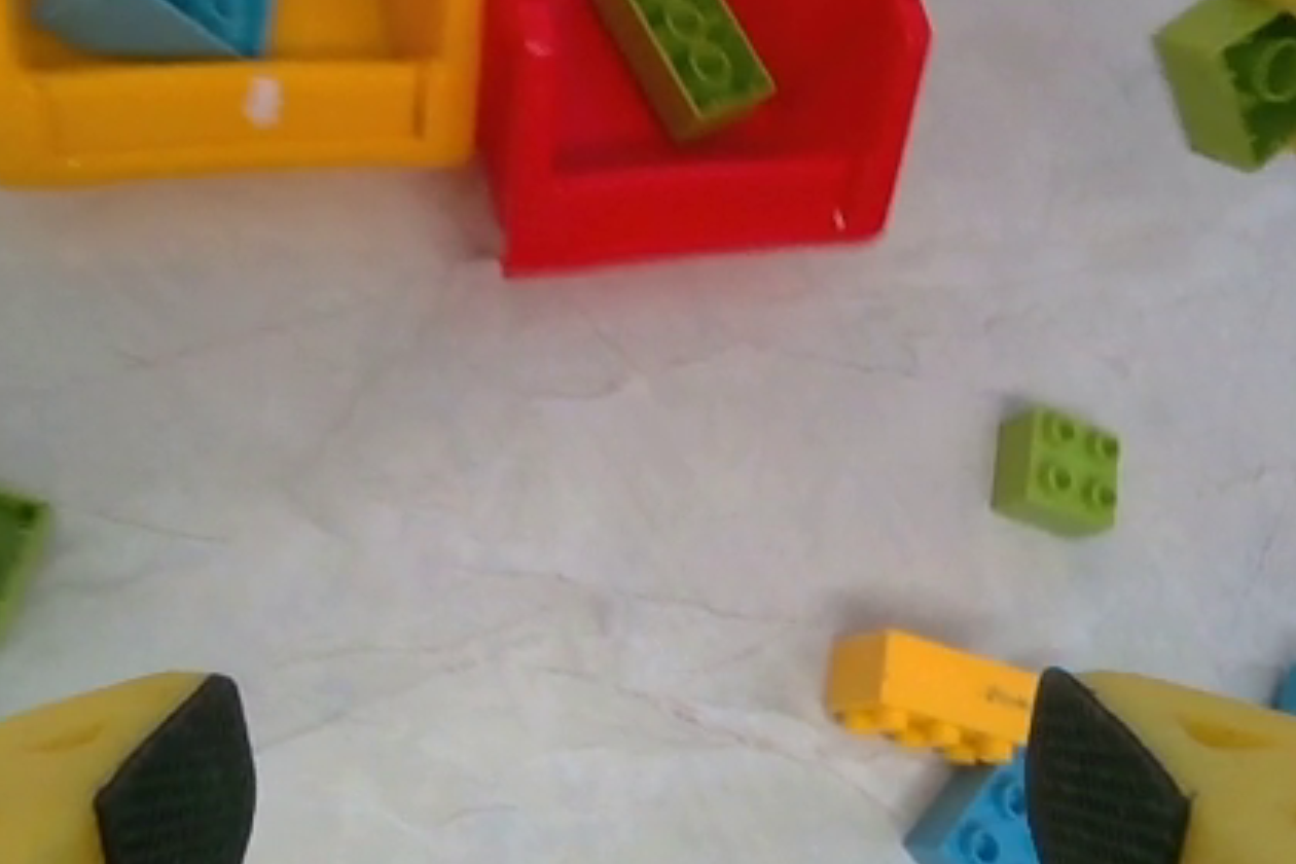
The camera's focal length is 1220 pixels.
In terms of distance to the camera, which is greater: the yellow brick near [933, 686] or the small green square brick near [1059, 467]? the small green square brick
In terms of distance to the camera, which is greater: the blue brick near [988, 834] or the single darker green brick near [683, 26]? the single darker green brick
Is the width of the small green square brick near [1059, 467] above 8 centimeters? nope
